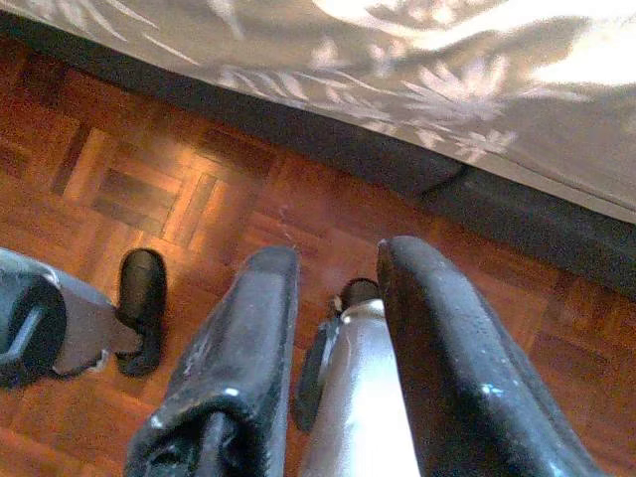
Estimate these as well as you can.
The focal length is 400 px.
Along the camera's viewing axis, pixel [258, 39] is 328 mm out.
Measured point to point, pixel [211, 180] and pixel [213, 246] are 114 mm apart.
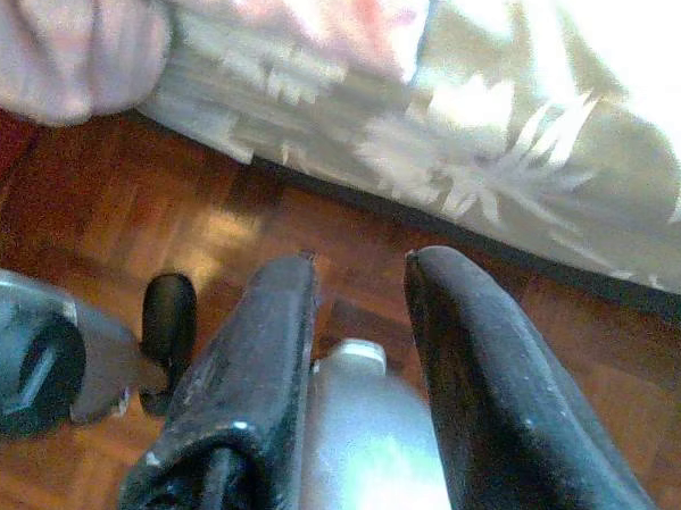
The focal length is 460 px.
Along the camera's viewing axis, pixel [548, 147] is 307 mm out.
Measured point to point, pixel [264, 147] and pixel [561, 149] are 292 mm apart.
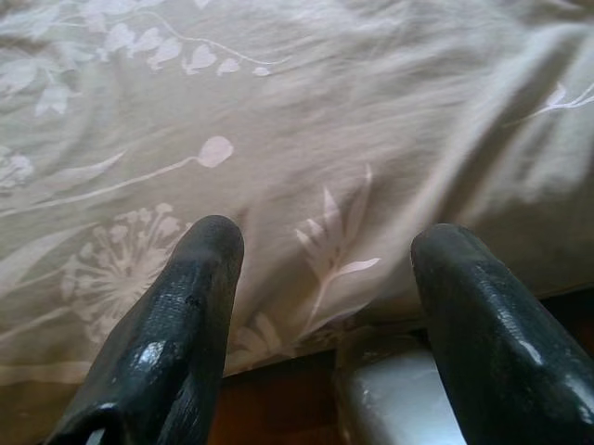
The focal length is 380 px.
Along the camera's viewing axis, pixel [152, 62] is 269 mm out.
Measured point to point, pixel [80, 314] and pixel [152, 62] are 178 mm apart.
